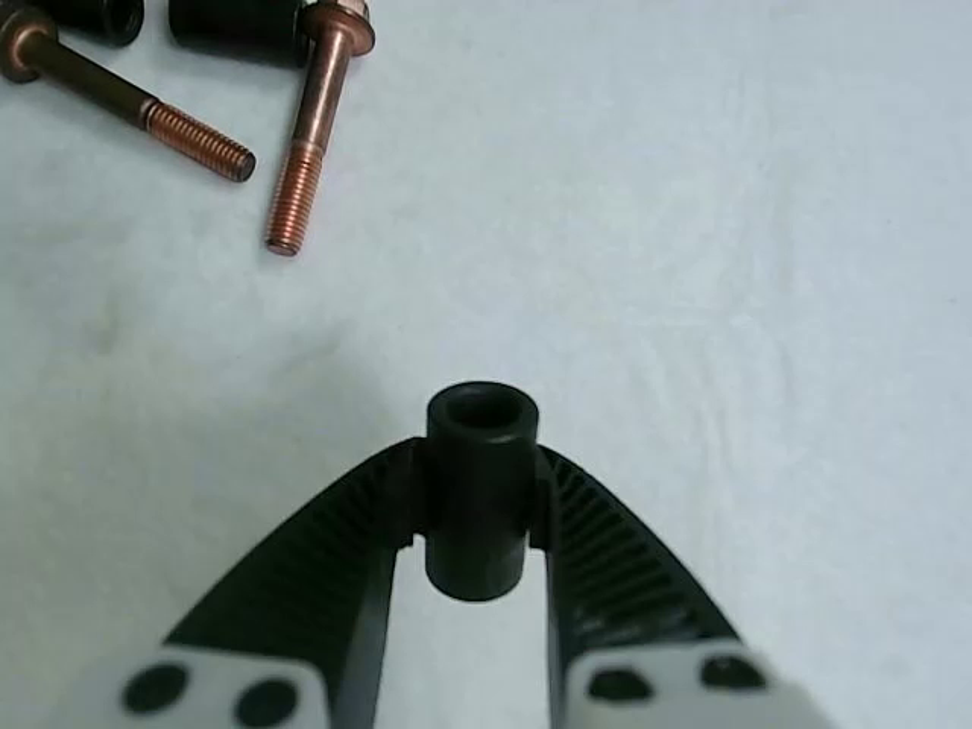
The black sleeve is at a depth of 0.120 meters.
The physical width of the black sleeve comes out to 0.020 meters.
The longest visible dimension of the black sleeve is 0.043 meters.
